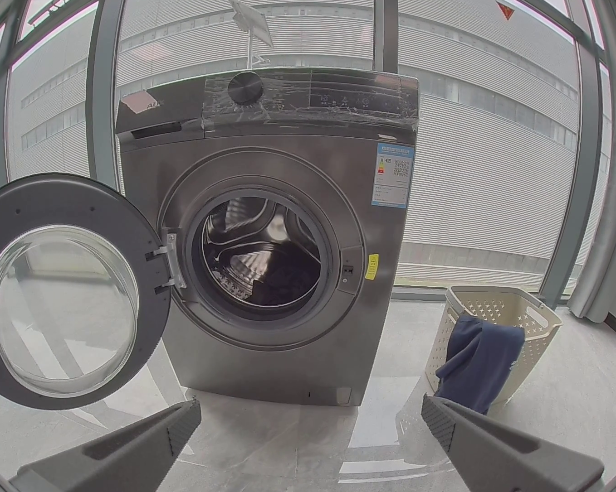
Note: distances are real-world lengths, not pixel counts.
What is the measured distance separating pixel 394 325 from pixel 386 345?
0.16 m

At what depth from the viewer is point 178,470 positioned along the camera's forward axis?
1.249ft

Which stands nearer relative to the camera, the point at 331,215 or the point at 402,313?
the point at 331,215

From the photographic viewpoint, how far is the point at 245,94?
1.199ft

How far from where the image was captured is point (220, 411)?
57.9 centimetres

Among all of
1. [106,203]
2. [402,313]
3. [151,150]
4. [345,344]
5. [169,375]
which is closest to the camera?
[106,203]

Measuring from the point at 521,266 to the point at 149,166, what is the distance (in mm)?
2008

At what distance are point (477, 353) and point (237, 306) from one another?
614 mm

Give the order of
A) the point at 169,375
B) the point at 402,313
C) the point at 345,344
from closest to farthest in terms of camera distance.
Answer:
the point at 345,344, the point at 169,375, the point at 402,313

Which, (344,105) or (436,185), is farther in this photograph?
(436,185)

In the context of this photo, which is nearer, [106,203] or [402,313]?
[106,203]

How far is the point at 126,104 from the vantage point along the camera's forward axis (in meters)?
0.38

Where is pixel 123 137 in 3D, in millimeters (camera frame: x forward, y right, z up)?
(399, -377, 241)

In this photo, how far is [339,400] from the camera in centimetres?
59.7

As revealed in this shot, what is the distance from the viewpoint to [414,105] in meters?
0.36

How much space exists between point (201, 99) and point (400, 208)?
410mm

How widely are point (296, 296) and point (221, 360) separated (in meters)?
0.28

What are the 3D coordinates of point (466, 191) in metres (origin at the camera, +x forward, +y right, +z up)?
(1.173, 0.879, 0.330)

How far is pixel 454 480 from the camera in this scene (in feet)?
1.18

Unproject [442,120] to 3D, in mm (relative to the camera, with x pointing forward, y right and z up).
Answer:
(1070, 684, 669)

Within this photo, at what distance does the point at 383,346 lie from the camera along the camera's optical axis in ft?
2.95

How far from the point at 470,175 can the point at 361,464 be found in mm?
1412

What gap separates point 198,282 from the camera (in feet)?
1.65
